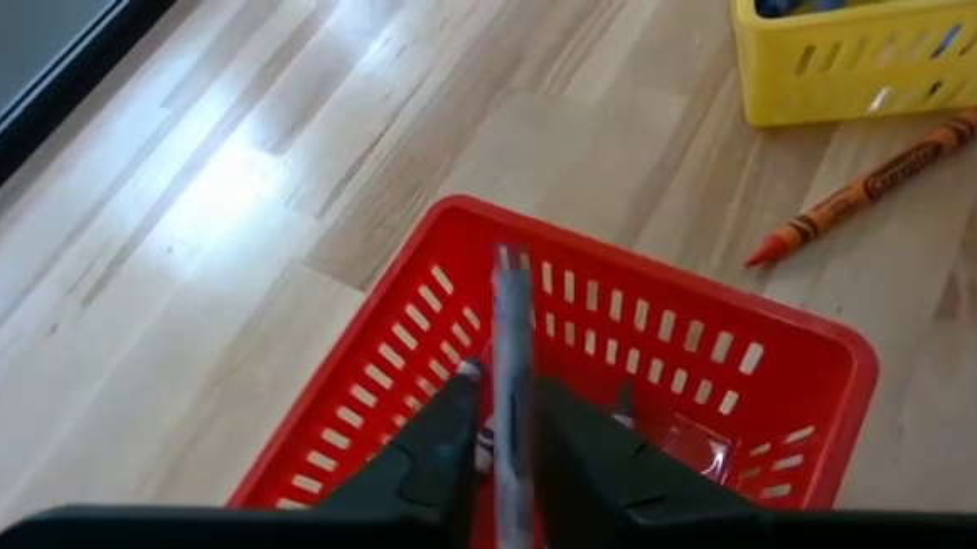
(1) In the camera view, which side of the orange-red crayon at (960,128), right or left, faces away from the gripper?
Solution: right
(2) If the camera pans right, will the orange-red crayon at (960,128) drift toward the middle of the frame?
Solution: yes
